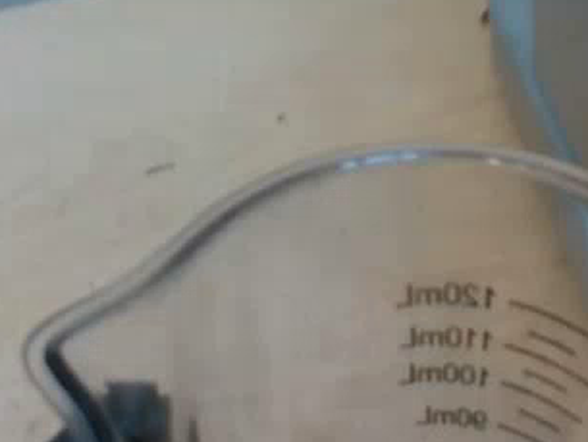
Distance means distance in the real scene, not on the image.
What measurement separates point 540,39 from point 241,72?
7.00 inches

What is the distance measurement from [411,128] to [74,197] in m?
0.144

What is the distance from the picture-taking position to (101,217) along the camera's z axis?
490mm

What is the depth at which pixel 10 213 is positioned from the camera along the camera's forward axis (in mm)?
503

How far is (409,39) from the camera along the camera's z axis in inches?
20.81

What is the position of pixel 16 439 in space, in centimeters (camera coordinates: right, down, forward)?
(-9.6, 7.6, 42.3)

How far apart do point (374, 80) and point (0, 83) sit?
180 millimetres

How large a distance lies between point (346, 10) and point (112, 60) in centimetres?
11.2

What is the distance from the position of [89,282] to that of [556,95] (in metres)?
0.196

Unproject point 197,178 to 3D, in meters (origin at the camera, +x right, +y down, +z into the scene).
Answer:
(-0.040, -0.018, 0.494)

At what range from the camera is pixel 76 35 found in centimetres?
58.1

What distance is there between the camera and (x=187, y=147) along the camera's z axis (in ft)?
1.667

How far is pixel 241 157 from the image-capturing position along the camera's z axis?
1.631 ft

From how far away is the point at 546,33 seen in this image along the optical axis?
38.7 centimetres

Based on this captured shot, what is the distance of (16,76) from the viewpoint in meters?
0.567

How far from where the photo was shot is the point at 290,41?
1.787 ft

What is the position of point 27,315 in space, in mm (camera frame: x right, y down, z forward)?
(-101, 36, 461)

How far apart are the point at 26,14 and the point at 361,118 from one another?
202 millimetres
